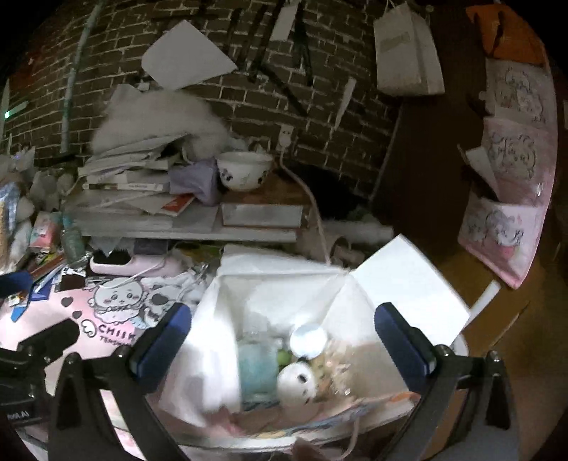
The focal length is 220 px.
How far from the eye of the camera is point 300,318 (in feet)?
0.888

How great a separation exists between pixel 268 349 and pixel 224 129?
478mm

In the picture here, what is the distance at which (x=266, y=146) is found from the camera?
0.629 meters

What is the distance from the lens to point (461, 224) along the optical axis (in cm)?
35.1

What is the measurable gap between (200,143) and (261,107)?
24.8 centimetres

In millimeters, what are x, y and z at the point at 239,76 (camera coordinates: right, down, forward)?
(-132, -484, 500)

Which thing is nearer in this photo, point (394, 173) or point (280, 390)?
point (280, 390)

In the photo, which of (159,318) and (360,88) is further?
(360,88)

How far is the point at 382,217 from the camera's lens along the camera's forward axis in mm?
664

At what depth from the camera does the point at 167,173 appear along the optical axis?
0.388 m

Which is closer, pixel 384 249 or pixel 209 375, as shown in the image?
pixel 209 375

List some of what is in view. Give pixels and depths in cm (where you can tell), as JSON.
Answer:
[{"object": "white cardboard box", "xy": [405, 284], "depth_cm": 19.2}, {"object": "crinkled clear packet", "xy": [337, 365]}, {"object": "white cap", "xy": [308, 339], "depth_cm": 22.1}, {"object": "white round toy", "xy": [296, 381], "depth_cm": 17.9}, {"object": "pale blue bottle", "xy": [257, 369], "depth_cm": 19.1}]

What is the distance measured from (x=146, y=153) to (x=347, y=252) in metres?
0.441

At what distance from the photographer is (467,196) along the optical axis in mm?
335

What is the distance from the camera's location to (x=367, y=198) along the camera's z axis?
0.767 metres

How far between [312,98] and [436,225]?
0.508 meters

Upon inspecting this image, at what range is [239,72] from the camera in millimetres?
492

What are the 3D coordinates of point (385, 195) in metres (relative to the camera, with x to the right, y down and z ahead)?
(0.339, -0.148, 0.661)
